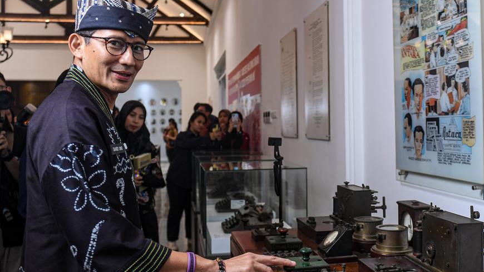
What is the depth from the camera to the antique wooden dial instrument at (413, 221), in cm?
167.1
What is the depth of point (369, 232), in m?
1.764
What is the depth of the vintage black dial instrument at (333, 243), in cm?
168.4
